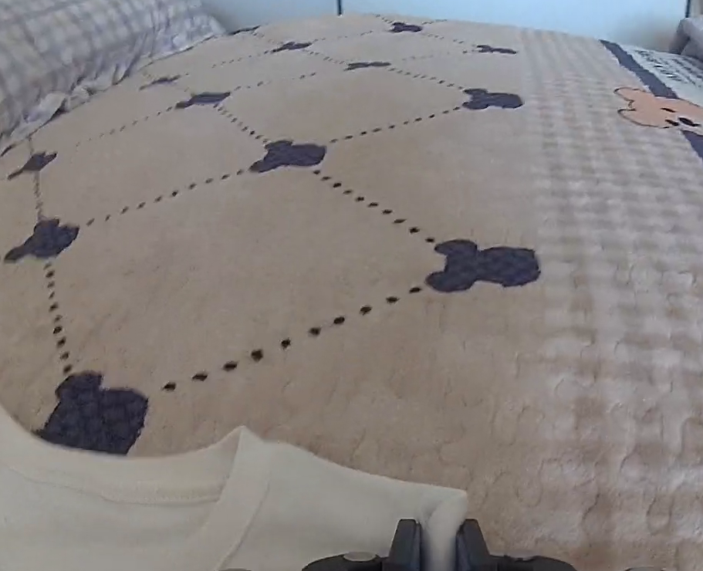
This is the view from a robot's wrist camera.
- How far does the camera sit from pixel (397, 48) in cm? A rough figure will do.
- Approximately 76 cm
- How far does the camera sit from pixel (474, 8) in cm? A rough figure will do.
- Approximately 130 cm
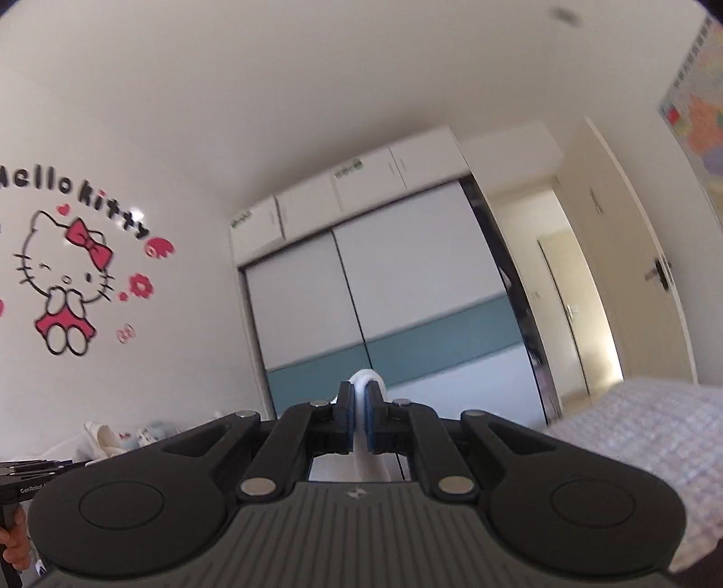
- How far does the camera sit from pixel (287, 104) in cm? A rough figure will do.
- Approximately 177 cm
- How far does the camera sit from pixel (270, 377) in cm? A rough figure will do.
- Approximately 219 cm
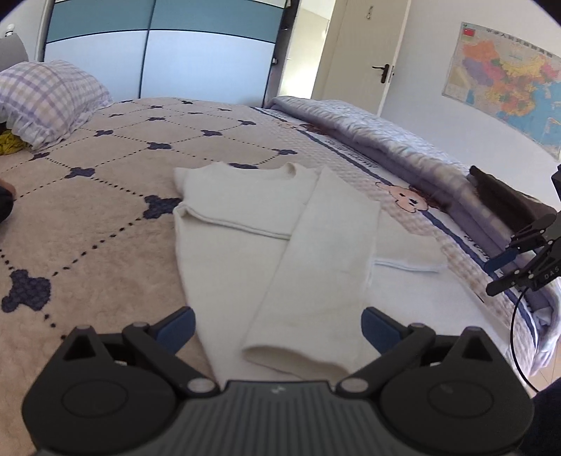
- How far does the camera sit from pixel (225, 315) in cm? A rough figure will do.
- Approximately 19 cm
- How far does the camera sit from pixel (80, 200) in cm? A rough figure will do.
- Approximately 29 cm
